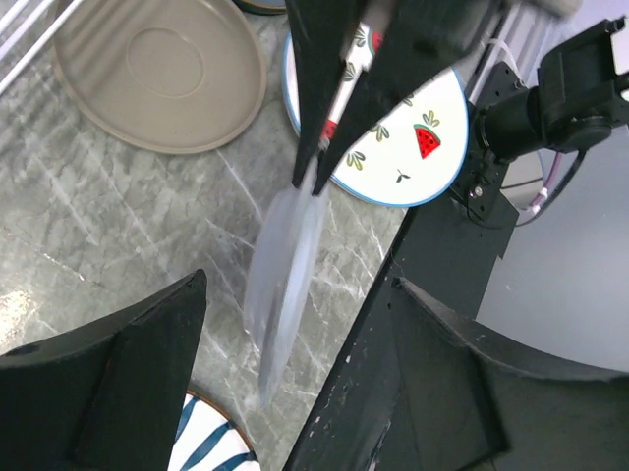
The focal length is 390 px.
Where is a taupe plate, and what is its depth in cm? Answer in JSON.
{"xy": [167, 74], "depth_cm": 27.7}
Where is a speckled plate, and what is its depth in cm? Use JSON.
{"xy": [405, 162], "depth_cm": 36.5}
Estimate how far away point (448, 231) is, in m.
0.386
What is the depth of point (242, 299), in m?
0.285
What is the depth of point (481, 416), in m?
0.068
